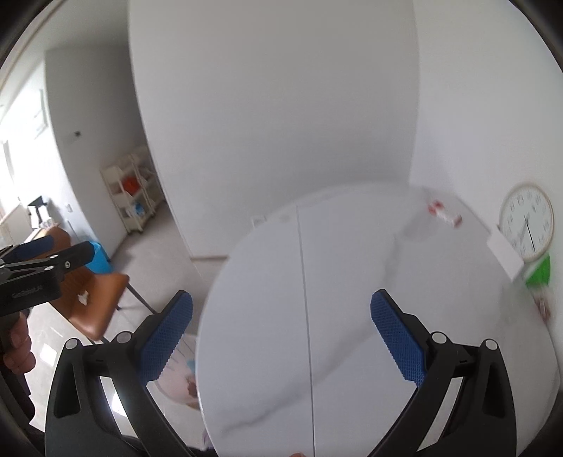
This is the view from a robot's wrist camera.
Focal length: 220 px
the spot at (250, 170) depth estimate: 123.2 cm.
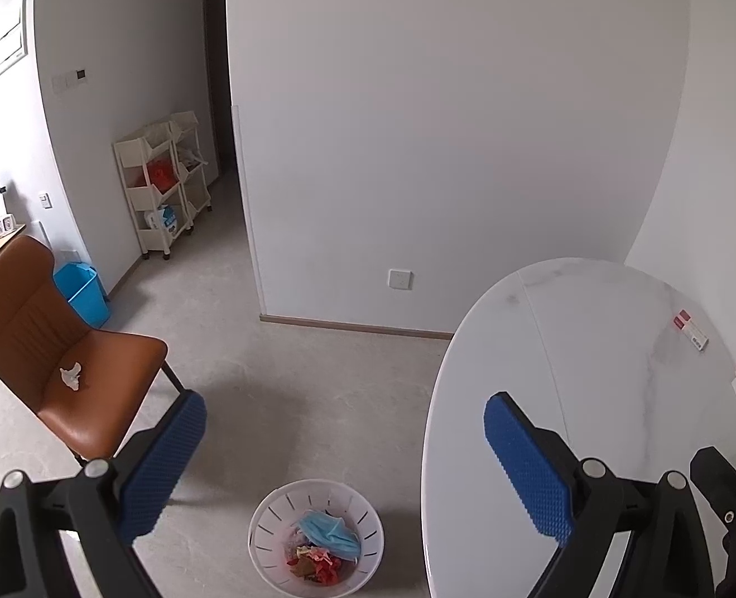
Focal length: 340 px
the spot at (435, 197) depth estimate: 115.6 cm.
